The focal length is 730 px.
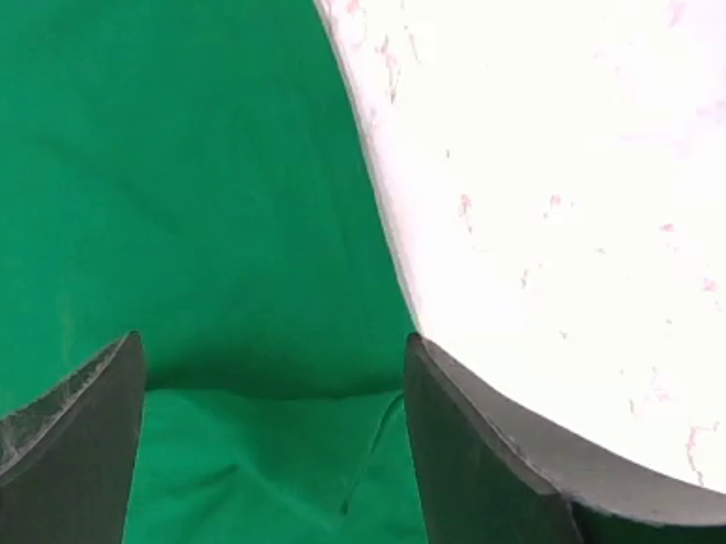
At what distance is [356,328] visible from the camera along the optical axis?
10.95 inches

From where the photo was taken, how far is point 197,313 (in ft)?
0.926

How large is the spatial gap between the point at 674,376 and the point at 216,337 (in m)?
0.168

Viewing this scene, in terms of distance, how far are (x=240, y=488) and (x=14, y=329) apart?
113 millimetres

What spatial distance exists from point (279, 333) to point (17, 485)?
0.668 feet

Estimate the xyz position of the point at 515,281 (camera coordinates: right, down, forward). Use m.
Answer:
(0.055, 0.003, 0.275)

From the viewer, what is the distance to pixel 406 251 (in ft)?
0.912

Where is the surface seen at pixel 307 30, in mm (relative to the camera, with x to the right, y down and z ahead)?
(-21, -93, 278)

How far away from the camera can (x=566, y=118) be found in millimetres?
274

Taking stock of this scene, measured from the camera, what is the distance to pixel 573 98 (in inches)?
10.77

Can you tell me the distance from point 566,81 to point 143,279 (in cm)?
17.7

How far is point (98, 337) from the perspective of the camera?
28.5cm

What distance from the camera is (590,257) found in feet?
0.898

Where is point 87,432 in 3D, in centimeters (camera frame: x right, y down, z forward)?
(-4.0, 2.3, 10.3)

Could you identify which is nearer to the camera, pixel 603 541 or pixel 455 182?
pixel 603 541

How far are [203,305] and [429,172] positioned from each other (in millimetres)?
101

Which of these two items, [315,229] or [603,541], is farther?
[315,229]

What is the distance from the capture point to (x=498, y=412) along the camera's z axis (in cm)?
10.6

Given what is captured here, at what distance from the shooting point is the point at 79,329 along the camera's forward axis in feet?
0.937

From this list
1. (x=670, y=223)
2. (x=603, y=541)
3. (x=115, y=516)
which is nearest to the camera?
(x=603, y=541)

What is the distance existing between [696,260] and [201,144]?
0.613 ft

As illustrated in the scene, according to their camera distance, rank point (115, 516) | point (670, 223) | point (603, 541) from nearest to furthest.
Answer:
point (603, 541) → point (115, 516) → point (670, 223)
